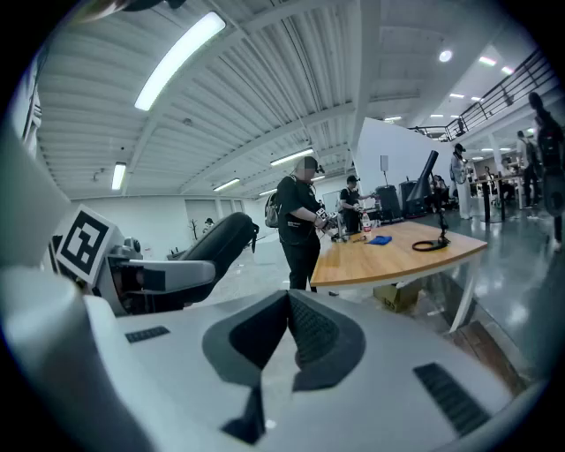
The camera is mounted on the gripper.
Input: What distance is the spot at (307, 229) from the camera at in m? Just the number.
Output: 1.23
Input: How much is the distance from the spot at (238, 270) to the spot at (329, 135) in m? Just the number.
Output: 4.46
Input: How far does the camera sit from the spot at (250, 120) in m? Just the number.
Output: 2.11
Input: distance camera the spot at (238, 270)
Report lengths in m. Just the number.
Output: 3.41
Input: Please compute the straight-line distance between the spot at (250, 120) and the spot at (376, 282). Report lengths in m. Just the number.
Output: 2.94
